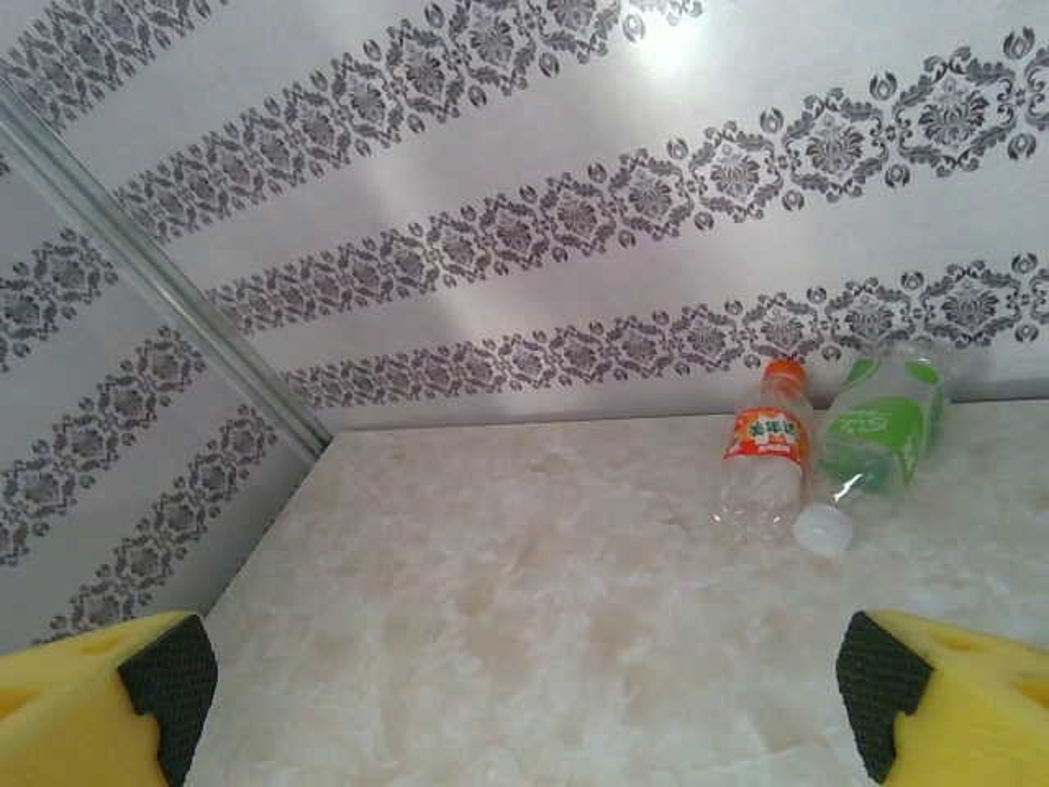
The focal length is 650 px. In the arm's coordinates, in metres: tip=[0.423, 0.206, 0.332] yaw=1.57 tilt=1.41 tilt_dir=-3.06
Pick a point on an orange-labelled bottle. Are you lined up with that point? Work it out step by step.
Orange-labelled bottle: at (767, 468)
Going straight down, the gripper lands: below the picture
Gap right in the picture ~ 0.049 m
Gap up in the picture ~ 0.265 m
Picture right, in the arm's axes = (cos(yaw), sin(yaw)) = (cos(1.57), sin(1.57)) = (0.001, 1.000)
Picture up, in the arm's axes = (-sin(yaw), cos(yaw)) = (-1.000, 0.001)
Move = gap right * picture right + gap up * picture up = 0.049 * (0.001, 1.000) + 0.265 * (-1.000, 0.001) = (-0.265, 0.049) m
New position = tip + move = (0.423, 0.206) + (-0.265, 0.049) = (0.158, 0.255) m
Distance to move = sqrt((-0.265)**2 + 0.049**2) = 0.269 m
Lined up (within 0.02 m)? 0.269 >= 0.02, so no
